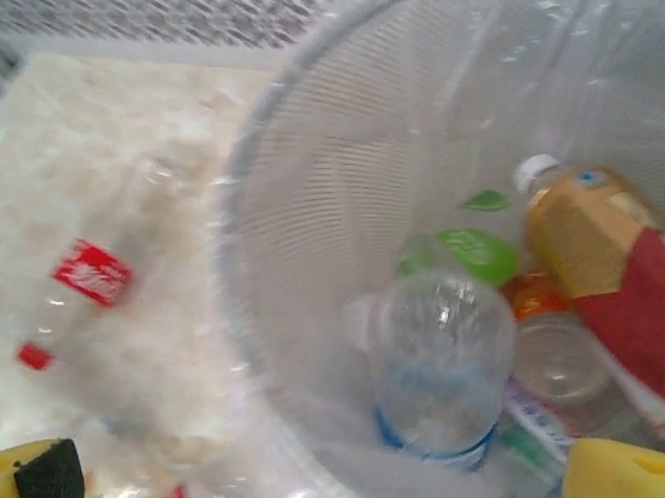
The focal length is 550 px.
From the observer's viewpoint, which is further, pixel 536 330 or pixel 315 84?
pixel 536 330

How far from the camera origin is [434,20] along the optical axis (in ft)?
0.889

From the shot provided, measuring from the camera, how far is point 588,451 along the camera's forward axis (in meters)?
0.087

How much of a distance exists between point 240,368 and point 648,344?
0.181 meters

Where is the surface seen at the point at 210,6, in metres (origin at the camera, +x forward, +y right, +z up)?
(0.599, -0.133, 0.265)

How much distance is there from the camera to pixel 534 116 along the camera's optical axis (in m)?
0.329

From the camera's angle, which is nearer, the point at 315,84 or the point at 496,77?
the point at 315,84

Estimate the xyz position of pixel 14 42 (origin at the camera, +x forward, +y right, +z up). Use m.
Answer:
(0.799, -0.469, 0.305)

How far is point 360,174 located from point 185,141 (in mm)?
393

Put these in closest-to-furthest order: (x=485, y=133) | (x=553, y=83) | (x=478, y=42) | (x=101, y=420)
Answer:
(x=478, y=42), (x=553, y=83), (x=485, y=133), (x=101, y=420)

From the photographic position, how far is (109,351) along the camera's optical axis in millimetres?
534

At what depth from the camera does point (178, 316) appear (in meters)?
0.534

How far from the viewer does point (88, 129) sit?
2.281 feet

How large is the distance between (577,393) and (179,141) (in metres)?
0.502

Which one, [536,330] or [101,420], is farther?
[101,420]

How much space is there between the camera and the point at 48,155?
692mm

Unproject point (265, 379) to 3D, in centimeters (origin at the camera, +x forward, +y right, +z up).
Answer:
(18.3, -2.3, -4.4)

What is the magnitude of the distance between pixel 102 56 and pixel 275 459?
734 millimetres

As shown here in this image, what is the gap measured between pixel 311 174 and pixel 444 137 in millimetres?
100

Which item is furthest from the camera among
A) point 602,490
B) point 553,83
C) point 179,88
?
point 179,88

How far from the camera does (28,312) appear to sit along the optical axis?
582 mm

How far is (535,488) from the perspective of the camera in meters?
0.324

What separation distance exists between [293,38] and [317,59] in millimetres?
375
